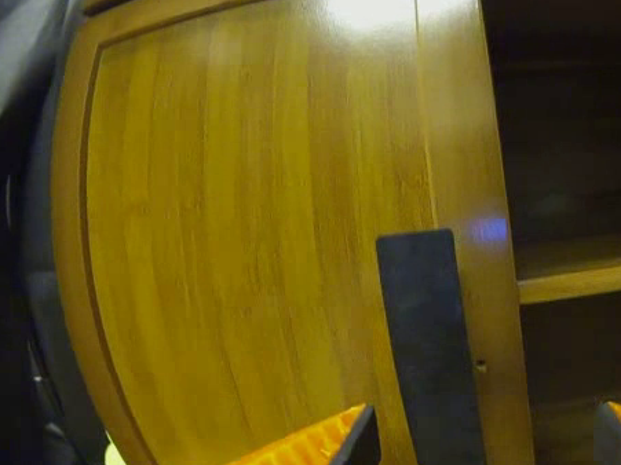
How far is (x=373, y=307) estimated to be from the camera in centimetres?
18.7

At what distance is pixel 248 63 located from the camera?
203 millimetres

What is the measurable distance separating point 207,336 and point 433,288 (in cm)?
12.2

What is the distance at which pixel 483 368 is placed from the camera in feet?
0.565

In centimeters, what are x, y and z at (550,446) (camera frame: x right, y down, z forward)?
(25.0, 29.4, 40.3)

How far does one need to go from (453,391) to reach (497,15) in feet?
0.977

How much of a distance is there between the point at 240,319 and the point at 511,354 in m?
0.125

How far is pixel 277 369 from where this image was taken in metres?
0.202

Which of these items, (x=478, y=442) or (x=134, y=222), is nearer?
(x=478, y=442)

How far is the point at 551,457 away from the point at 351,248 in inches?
16.11

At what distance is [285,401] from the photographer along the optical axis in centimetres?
20.1

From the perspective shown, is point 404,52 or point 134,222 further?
point 134,222

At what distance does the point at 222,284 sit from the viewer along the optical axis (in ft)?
0.684

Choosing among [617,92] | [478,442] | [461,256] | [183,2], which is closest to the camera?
[478,442]

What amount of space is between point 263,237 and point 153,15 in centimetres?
16.3

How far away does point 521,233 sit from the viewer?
47.4cm

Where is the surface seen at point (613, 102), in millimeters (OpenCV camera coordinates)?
(346, -181, 408)

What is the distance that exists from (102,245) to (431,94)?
0.639ft

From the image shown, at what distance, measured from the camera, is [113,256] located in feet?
0.750

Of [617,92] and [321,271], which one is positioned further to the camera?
[617,92]

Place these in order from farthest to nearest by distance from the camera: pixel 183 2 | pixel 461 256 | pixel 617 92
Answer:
pixel 617 92 > pixel 183 2 > pixel 461 256

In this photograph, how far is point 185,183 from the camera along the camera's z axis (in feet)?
0.701

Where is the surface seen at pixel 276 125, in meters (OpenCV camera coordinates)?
(-0.018, -0.054, 0.199)
